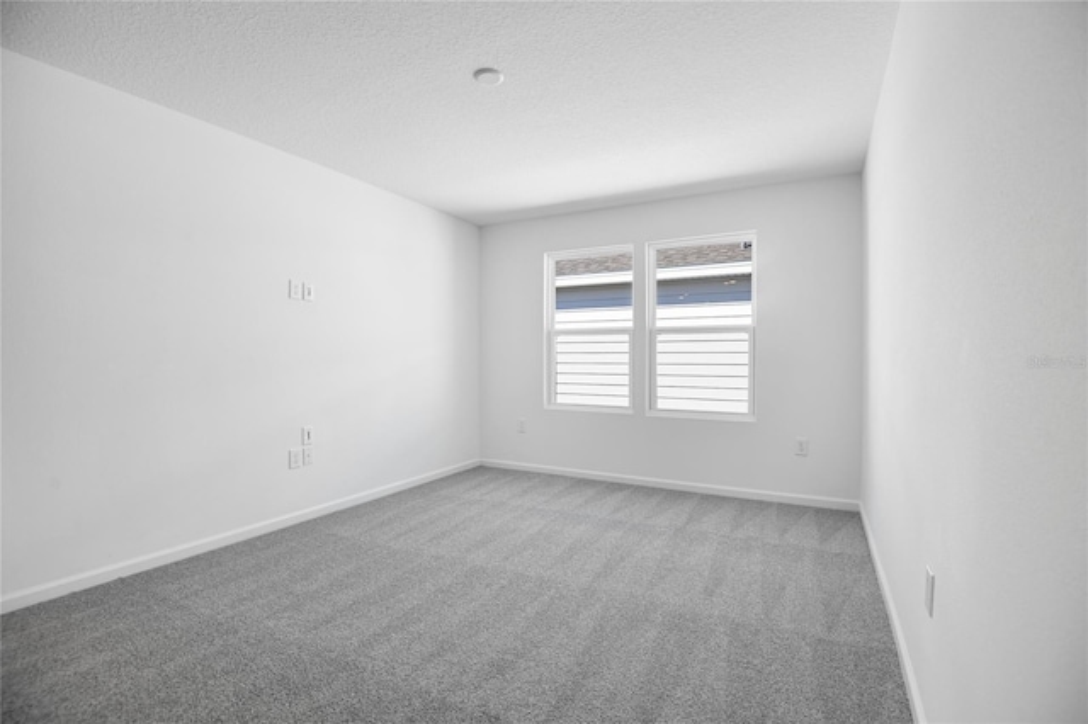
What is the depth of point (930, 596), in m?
1.49
